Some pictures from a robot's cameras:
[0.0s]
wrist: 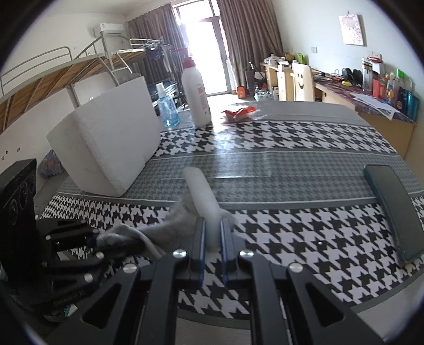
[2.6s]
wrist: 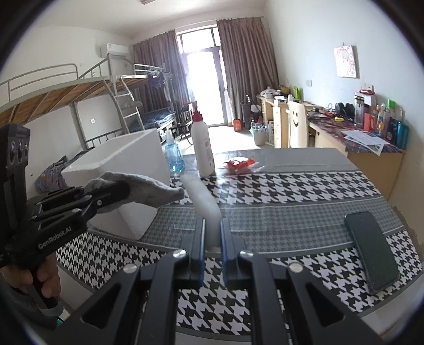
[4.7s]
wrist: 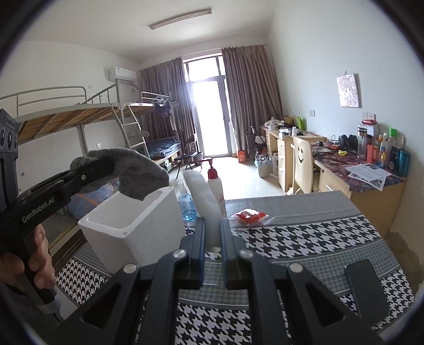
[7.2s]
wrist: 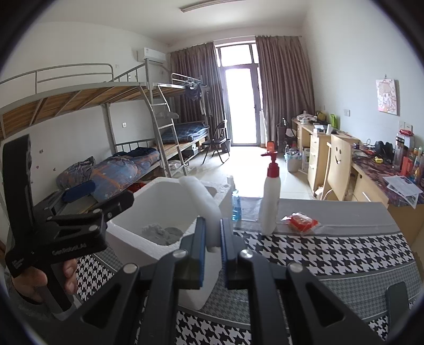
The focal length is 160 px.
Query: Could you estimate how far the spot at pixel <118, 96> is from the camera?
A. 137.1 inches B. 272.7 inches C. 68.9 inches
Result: C.
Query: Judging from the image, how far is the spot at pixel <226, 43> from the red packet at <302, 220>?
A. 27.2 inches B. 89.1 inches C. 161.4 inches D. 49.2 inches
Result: C.
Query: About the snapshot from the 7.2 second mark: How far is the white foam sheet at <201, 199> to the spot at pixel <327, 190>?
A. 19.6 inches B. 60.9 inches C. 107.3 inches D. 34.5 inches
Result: B.
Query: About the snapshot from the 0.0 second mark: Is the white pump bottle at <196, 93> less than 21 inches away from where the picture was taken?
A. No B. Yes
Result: B.
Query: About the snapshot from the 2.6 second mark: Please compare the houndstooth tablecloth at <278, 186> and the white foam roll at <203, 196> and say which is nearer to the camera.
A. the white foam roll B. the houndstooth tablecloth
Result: A.
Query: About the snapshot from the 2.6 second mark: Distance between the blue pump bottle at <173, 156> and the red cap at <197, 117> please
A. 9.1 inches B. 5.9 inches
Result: B.
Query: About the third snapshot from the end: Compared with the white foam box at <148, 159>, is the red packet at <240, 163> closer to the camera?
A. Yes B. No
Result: B.
